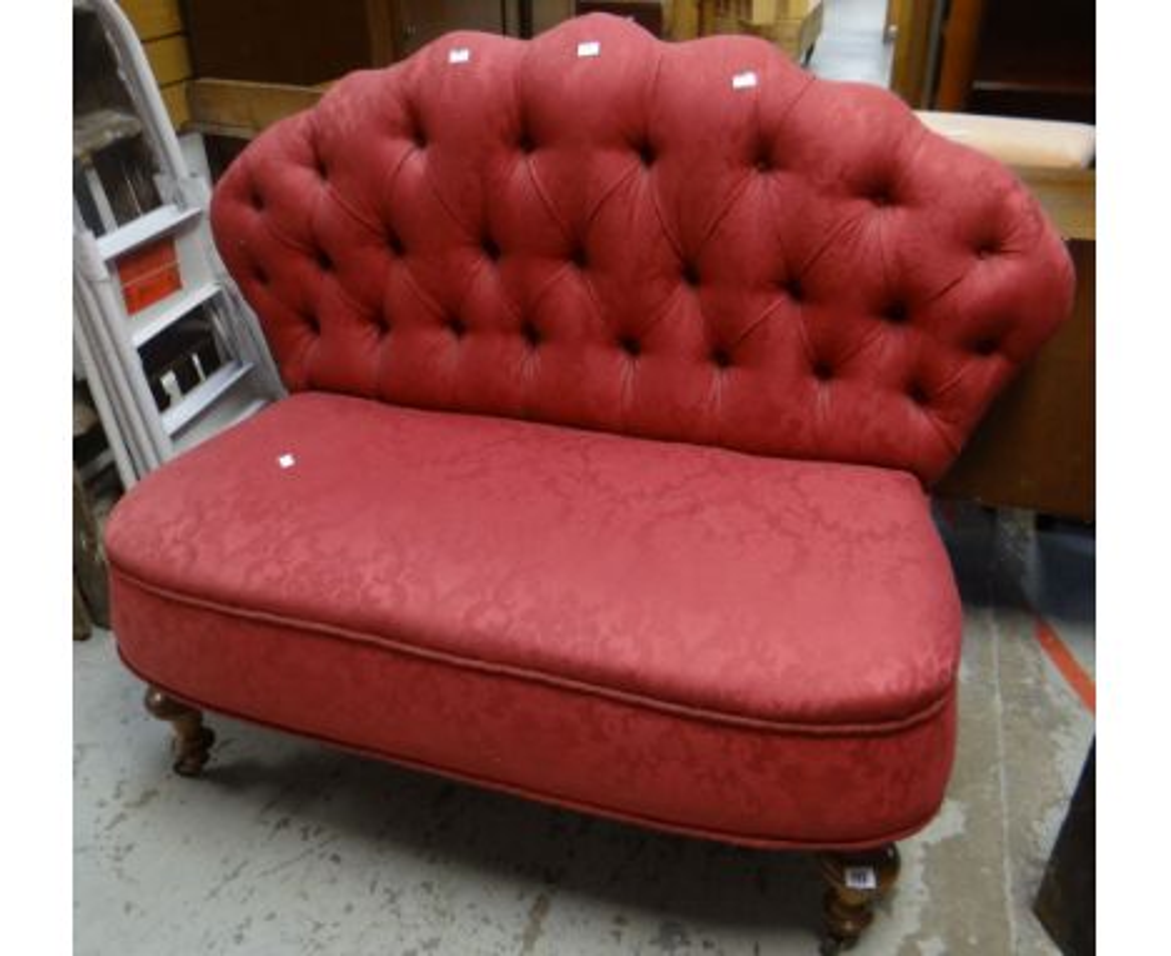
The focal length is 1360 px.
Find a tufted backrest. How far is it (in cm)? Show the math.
Position in the image: (641, 249)
Endpoints: (213, 203), (1069, 294)
Size in pixels = √((1069 - 213)² + (294 - 203)²) = 861 px
True size ≈ 119.1 cm
Distance from the camera = focal length × true size / size in pixels = 1360 × 119.1 / 861 = 188.1 cm
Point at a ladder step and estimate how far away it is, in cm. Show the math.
Position in the image: (143, 228)
Endpoints: (98, 251), (198, 208)
Size in pixels = √((198 - 98)² + (251 - 208)²) = 109 px
True size ≈ 17.9 cm
Distance from the camera = focal length × true size / size in pixels = 1360 × 17.9 / 109 = 223.3 cm
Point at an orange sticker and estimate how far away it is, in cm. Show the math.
Position in the image: (148, 276)
Endpoints: (126, 309), (173, 244)
Size in pixels = √((173 - 126)² + (309 - 244)²) = 80 px
True size ≈ 13.6 cm
Distance from the camera = focal length × true size / size in pixels = 1360 × 13.6 / 80 = 231.2 cm
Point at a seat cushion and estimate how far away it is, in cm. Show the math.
Position in the image: (559, 611)
Endpoints: (108, 536), (949, 686)
Size in pixels = √((949 - 108)² + (686 - 536)²) = 854 px
True size ≈ 103.6 cm
Distance from the camera = focal length × true size / size in pixels = 1360 × 103.6 / 854 = 165.0 cm
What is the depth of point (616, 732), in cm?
156.2
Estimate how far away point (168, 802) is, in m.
1.94
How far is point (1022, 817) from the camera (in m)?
1.86
